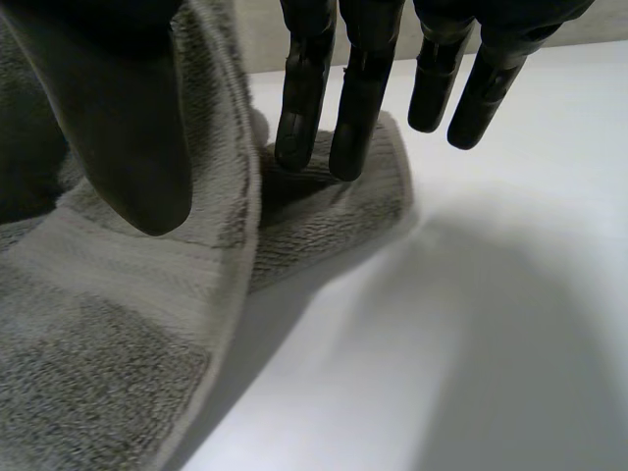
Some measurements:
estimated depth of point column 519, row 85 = 42.3 centimeters.
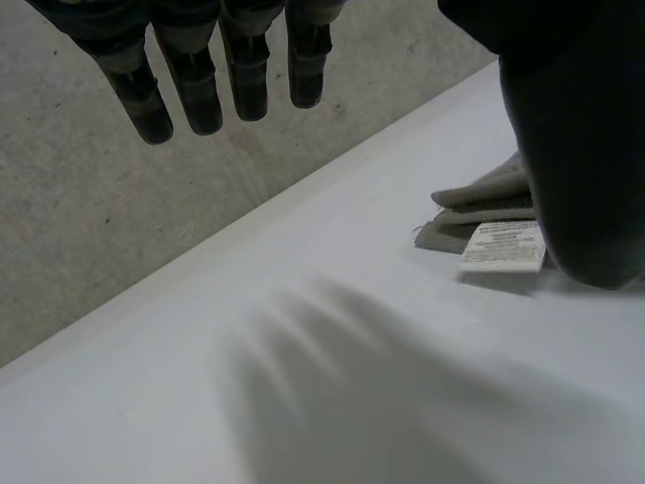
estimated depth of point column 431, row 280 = 21.7 centimeters.
